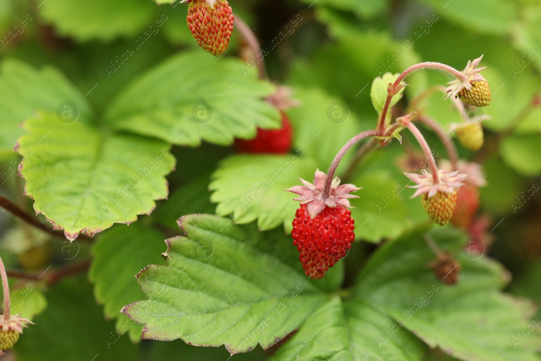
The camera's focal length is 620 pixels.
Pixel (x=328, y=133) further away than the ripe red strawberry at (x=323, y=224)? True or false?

true

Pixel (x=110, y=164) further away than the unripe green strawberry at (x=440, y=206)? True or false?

true

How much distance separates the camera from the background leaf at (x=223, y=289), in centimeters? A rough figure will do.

It's 13 centimeters away.

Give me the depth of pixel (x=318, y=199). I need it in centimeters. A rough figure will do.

12 centimeters or so.

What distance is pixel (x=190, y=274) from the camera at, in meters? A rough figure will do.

0.13 meters, roughly.

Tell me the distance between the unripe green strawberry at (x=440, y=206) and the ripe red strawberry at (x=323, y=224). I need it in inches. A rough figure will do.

~1 inch

